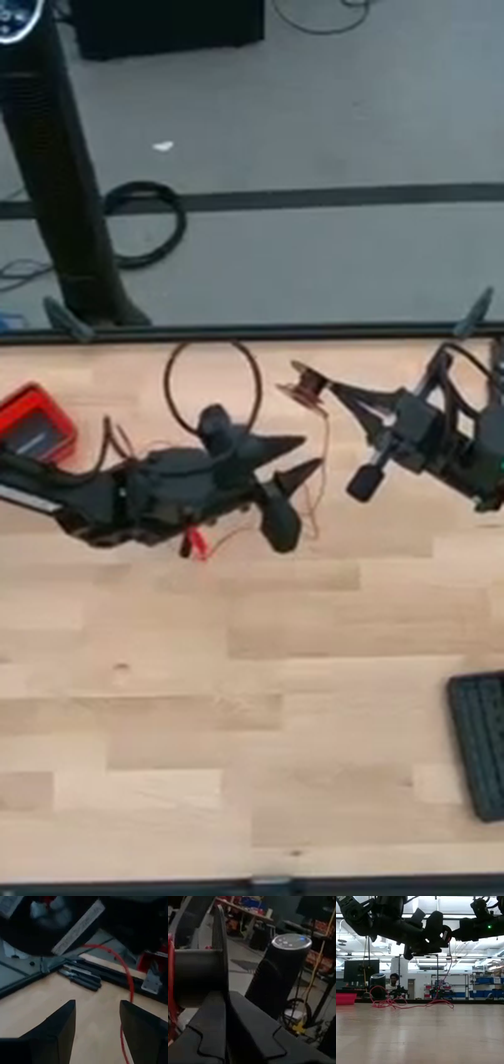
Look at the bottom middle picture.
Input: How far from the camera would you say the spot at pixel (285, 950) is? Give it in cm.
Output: Approximately 90.8 centimeters.
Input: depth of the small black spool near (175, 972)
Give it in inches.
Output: Depth: 4.5 inches.
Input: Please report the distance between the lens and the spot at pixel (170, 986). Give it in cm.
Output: 11.3 centimeters.
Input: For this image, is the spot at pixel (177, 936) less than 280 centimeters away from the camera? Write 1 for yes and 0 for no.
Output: 1
